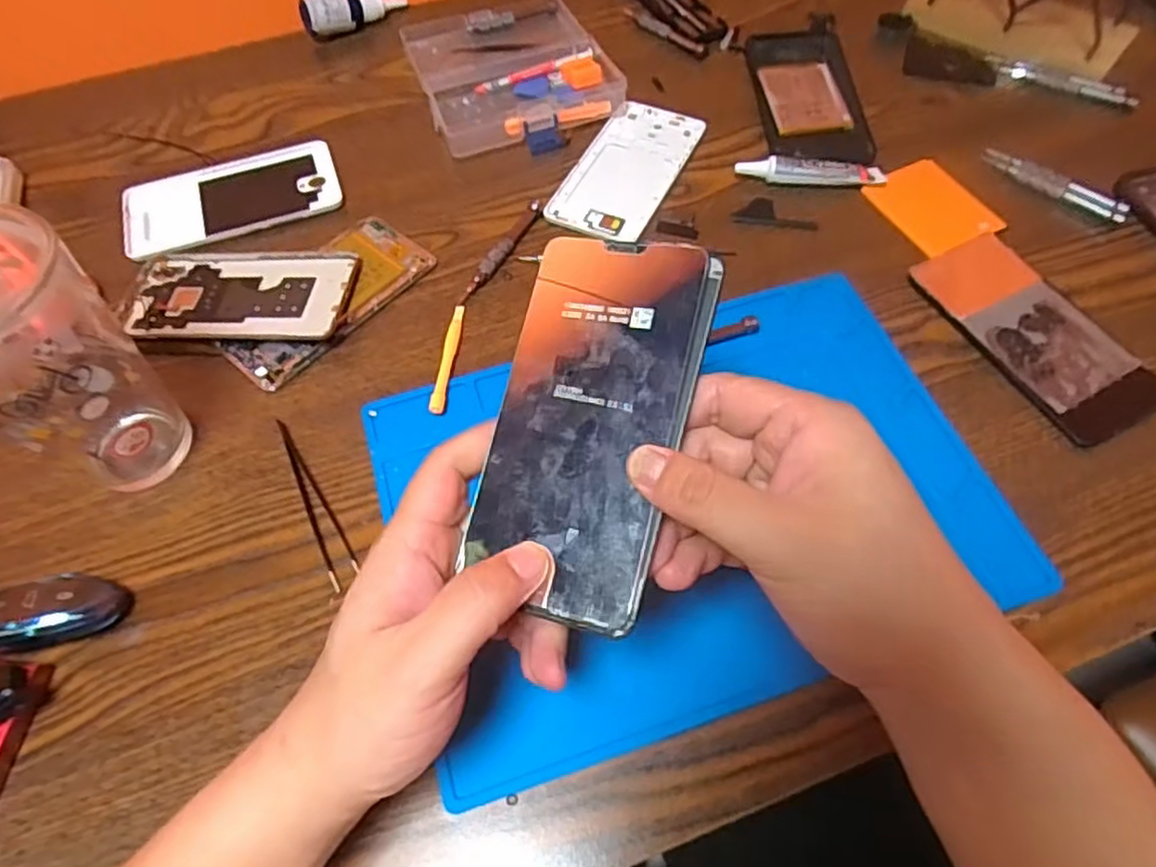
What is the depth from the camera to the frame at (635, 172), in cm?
52.5
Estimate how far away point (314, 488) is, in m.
0.390
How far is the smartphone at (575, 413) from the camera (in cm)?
27.3
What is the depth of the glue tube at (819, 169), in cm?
50.7
